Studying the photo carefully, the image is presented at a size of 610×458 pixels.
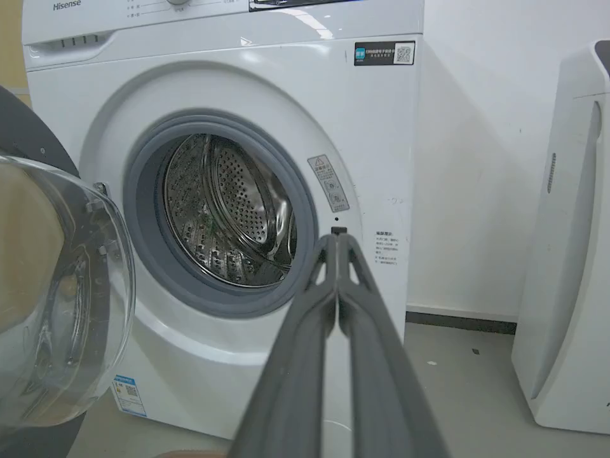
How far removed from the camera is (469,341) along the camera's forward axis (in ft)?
2.897

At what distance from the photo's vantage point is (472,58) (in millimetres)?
708

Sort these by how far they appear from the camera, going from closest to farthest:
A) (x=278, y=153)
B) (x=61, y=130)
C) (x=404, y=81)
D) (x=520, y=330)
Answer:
(x=404, y=81) → (x=278, y=153) → (x=61, y=130) → (x=520, y=330)

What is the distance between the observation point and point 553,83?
66.9cm

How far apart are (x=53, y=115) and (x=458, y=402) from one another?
3.195 feet

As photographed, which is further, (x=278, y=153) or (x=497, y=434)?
(x=497, y=434)

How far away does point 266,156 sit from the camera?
42.8cm

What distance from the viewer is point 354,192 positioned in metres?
0.393

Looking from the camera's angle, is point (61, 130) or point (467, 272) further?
point (467, 272)

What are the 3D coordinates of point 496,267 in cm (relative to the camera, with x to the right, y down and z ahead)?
(54.3, 10.9, 84.2)

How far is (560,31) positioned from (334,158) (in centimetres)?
68.2

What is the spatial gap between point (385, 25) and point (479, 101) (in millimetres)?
535

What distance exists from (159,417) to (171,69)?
2.224 feet

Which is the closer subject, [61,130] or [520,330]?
[61,130]

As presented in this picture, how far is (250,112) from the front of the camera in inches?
16.67

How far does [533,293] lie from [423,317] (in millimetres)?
364

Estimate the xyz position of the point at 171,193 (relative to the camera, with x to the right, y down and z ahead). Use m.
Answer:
(-0.250, -0.069, 0.616)

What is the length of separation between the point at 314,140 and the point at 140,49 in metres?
0.273

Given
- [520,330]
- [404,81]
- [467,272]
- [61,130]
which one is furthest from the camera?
[467,272]

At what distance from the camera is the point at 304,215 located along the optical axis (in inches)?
17.39

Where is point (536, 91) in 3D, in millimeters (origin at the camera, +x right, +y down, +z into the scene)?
(550, -326, 685)

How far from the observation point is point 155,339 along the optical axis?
601 mm

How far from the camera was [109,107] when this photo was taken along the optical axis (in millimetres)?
485
